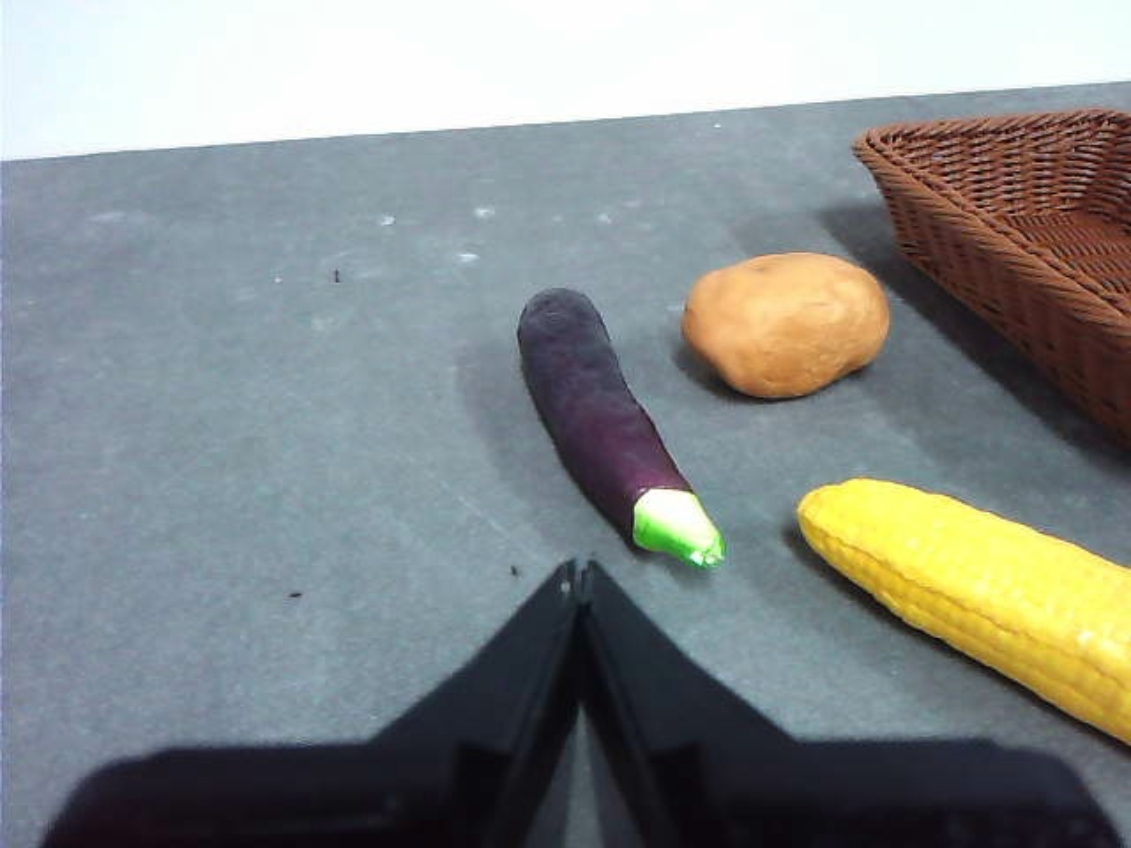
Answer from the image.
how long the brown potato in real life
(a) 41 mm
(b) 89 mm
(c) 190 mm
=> b
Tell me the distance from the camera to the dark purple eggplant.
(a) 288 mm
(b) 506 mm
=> a
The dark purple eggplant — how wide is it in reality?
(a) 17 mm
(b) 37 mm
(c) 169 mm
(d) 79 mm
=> b
